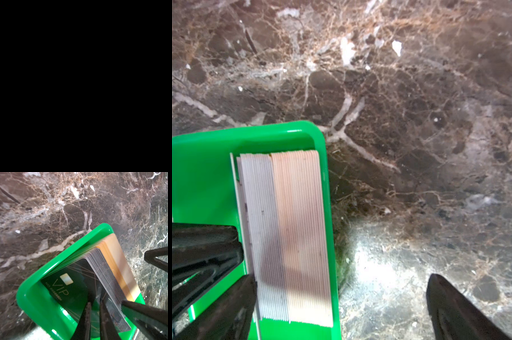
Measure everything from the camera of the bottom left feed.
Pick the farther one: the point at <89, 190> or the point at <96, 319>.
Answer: The point at <89, 190>.
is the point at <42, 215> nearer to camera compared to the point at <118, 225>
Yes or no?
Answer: Yes.
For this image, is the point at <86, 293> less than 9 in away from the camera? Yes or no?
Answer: Yes.
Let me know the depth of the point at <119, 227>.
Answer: About 6.4 in.
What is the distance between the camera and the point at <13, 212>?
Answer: About 3.7 in.
